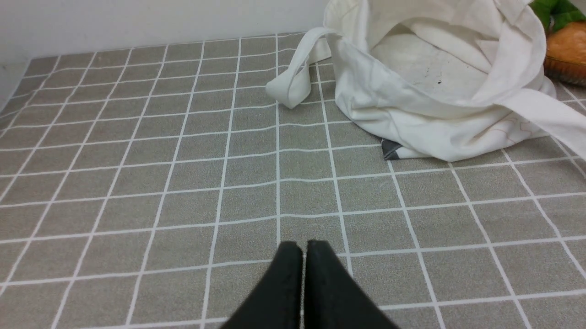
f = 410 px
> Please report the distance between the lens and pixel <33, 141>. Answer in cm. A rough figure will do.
Approx. 41 cm.
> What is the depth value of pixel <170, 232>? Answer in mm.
Approx. 312 mm.
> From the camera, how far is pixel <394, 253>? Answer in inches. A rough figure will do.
Approx. 11 in.
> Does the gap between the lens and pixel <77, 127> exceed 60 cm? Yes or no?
No.
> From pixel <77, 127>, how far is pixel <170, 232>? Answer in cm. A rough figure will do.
Approx. 19 cm.
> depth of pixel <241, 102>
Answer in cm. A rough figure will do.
Approx. 44 cm.
